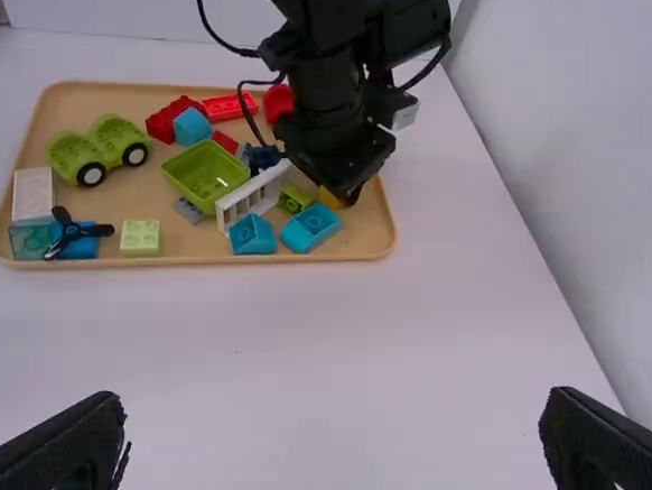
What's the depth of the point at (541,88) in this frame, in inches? I'd estimate 21.1 in.
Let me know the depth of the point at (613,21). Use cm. The camera is 43.8 cm from the point at (613,21).
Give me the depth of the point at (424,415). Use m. Roughly 0.363 m from the viewpoint.
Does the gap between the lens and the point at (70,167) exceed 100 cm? nope
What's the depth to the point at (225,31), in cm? That's 64.2 cm.
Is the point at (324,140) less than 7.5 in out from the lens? nope
